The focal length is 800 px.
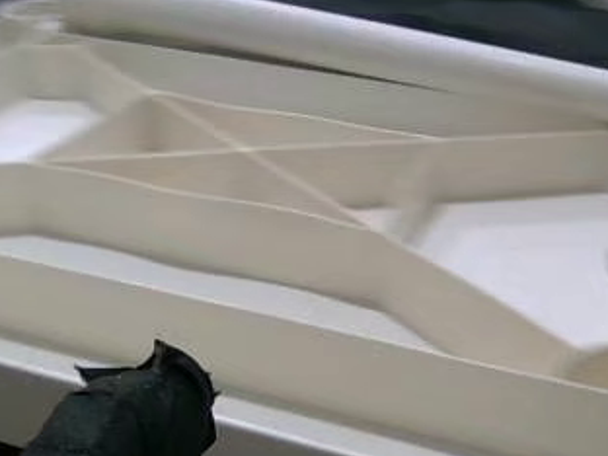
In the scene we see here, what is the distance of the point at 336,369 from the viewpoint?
0.194 meters

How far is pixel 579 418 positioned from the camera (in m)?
0.175

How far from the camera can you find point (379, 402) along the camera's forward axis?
0.631ft

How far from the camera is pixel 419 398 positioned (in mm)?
189

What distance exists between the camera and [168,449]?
87mm

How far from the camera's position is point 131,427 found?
3.12 inches

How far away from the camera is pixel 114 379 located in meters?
0.091

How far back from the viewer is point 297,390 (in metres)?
0.198

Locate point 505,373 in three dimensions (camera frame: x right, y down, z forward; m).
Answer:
(0.047, 0.034, 0.179)

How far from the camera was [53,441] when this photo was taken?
0.075 meters
